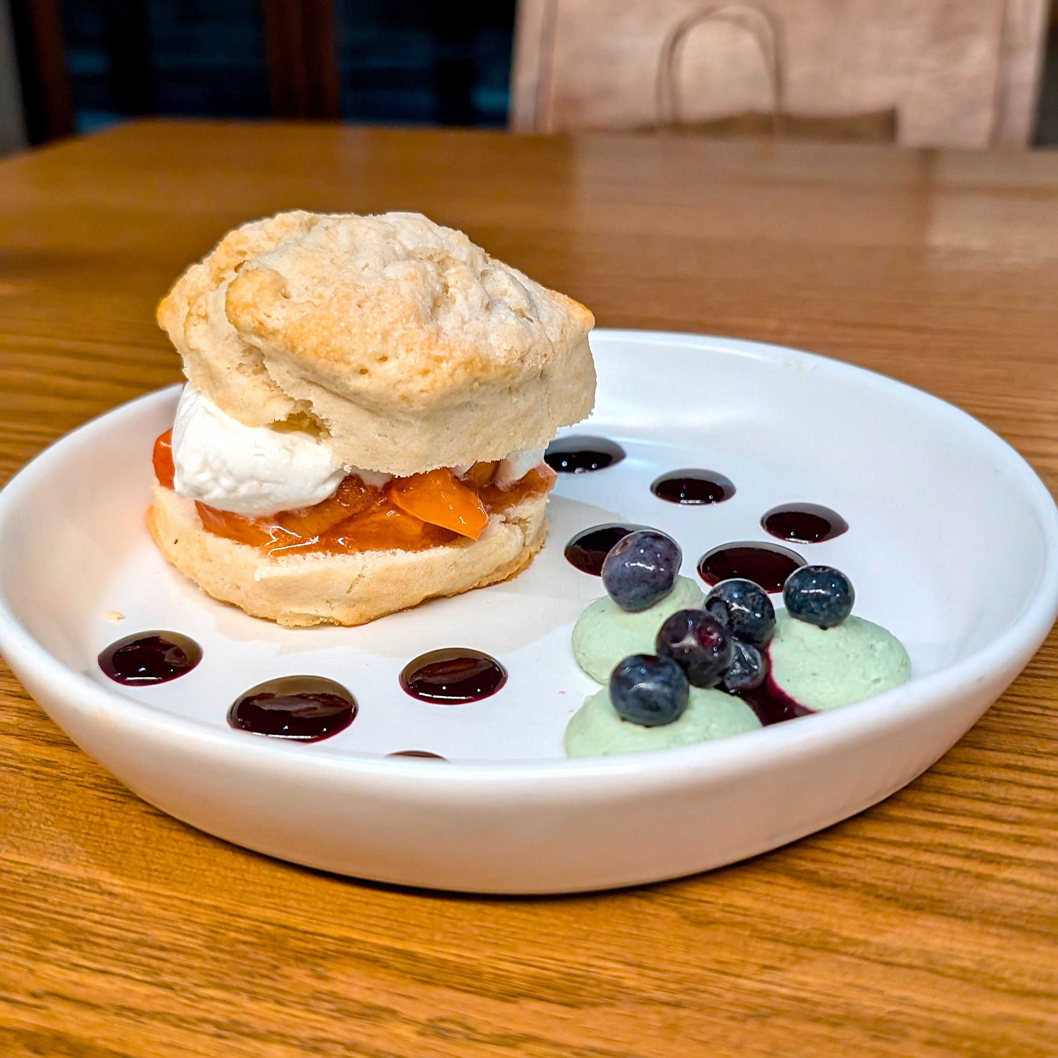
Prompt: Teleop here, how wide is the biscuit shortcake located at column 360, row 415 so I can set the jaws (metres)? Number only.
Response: 0.08

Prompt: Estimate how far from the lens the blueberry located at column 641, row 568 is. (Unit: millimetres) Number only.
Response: 299

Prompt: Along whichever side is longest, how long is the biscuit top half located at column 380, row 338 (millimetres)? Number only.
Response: 77

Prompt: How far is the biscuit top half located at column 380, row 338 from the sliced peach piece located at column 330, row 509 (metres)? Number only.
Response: 0.04

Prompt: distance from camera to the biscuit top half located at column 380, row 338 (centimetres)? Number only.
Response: 31

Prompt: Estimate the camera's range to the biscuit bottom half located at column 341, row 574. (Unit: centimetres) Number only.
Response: 32

